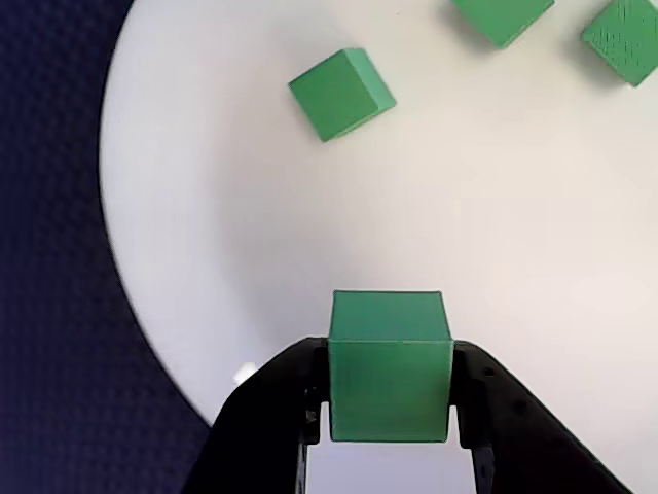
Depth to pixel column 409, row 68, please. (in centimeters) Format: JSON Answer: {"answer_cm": 18.0}
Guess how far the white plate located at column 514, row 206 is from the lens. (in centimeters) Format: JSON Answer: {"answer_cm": 18.5}
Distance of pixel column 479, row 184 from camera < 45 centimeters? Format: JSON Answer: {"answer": true}
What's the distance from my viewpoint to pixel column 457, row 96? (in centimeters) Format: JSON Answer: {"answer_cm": 17.9}
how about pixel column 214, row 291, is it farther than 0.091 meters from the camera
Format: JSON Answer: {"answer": true}
